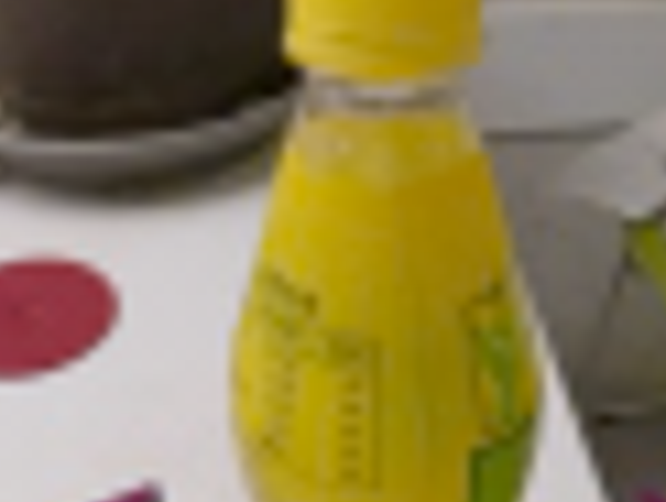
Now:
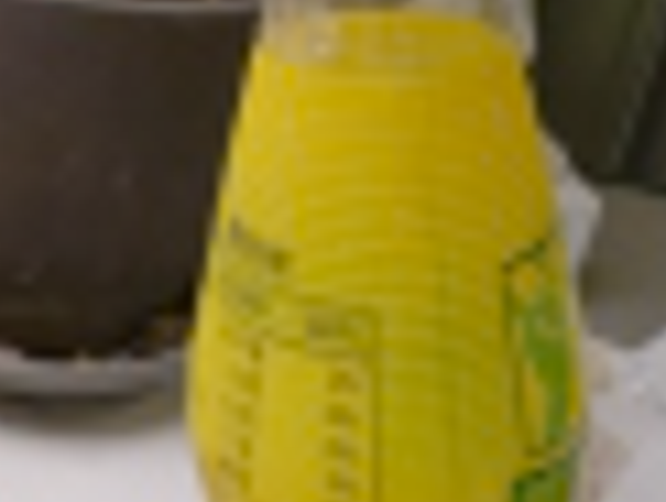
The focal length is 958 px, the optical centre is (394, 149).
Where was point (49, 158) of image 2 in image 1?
out of view
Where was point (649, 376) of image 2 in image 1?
out of view
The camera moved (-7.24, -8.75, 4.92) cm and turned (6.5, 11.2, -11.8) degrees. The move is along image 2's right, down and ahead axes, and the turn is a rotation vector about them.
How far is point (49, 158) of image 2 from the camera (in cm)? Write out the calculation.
Same point in image 1: out of view, so can't triangulate
Depth ≈ 40.9 cm
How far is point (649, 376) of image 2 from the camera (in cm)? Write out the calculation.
Same point in image 1: out of view, so can't triangulate
Depth ≈ 117.7 cm
